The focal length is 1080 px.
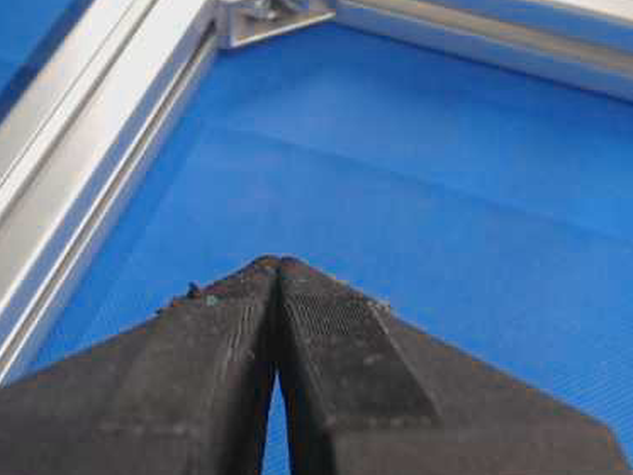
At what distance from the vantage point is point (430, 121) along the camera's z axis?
1.056ft

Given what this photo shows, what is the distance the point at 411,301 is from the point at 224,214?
2.22 inches

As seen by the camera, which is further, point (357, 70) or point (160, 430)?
point (357, 70)

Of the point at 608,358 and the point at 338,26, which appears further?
the point at 338,26

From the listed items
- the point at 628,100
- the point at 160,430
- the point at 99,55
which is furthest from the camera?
the point at 628,100

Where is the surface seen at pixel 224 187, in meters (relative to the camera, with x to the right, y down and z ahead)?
(-0.025, -0.014, 0.300)

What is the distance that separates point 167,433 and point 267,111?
0.25m

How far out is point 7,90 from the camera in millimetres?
320

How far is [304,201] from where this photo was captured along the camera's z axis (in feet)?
0.98

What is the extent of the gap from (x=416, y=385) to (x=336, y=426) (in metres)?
0.01

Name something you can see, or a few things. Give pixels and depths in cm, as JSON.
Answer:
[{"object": "blue mat", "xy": [503, 236], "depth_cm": 29.5}]

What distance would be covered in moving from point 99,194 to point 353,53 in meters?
0.10

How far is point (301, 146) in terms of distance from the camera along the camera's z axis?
1.025 feet

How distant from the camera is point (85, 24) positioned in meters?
0.31

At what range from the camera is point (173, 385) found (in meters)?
0.09

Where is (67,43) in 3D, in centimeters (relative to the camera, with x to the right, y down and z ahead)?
(-7.1, -5.5, 30.3)

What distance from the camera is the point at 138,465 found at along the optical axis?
0.233 ft

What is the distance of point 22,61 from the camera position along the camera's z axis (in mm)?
329
